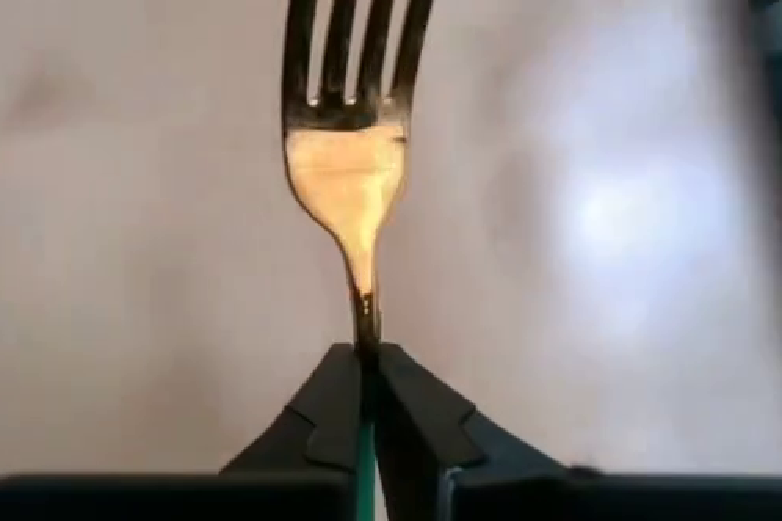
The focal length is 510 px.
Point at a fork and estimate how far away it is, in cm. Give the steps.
Position in the image: (343, 126)
Endpoints: (288, 168), (402, 185)
Span in pixels = √((402 - 288)² + (185 - 168)²) = 115 px
True span ≈ 2.2 cm
Depth = focal length · true span / span in pixels = 510 · 2.2 / 115 = 9.8 cm
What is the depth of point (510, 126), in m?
0.246
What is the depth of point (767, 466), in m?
0.312
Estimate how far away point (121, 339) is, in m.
0.152
